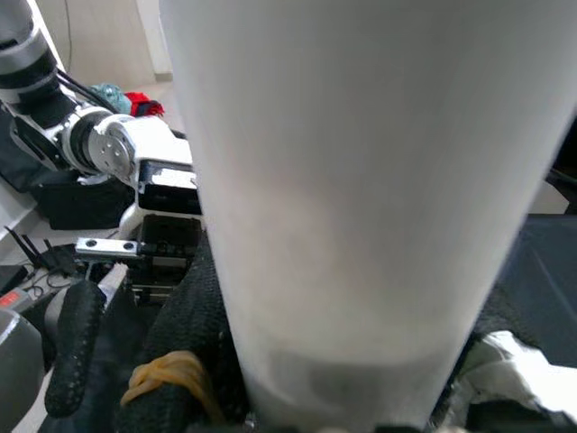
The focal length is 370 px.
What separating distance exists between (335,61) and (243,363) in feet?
0.171

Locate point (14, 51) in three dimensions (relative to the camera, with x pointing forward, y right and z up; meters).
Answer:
(0.281, -0.211, 0.123)

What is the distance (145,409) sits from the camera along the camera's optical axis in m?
0.063

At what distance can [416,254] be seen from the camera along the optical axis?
4.9 cm

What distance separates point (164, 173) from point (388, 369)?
6.95 inches

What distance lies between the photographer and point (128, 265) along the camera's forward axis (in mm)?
205

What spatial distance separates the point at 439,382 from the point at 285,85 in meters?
0.058

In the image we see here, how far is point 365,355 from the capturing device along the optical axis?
0.060 m

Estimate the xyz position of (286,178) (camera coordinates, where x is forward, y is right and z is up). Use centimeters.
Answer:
(4.6, 0.0, 0.4)

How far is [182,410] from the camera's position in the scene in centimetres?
6.3

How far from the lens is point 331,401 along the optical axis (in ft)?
0.206

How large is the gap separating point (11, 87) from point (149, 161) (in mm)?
186

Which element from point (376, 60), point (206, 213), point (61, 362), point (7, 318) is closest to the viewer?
point (376, 60)

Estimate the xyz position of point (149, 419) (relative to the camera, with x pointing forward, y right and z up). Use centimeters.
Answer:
(6.3, -2.4, -3.6)

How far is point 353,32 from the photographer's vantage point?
0.036 metres

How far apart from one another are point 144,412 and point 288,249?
0.132 ft

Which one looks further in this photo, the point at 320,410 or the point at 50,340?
the point at 50,340

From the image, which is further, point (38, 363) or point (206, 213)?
point (38, 363)

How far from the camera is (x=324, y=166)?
0.142 feet

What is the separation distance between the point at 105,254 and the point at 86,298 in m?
0.024

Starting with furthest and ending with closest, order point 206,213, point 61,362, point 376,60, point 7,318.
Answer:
1. point 7,318
2. point 61,362
3. point 206,213
4. point 376,60

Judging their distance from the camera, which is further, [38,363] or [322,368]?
[38,363]

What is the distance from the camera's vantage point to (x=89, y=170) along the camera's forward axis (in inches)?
12.77
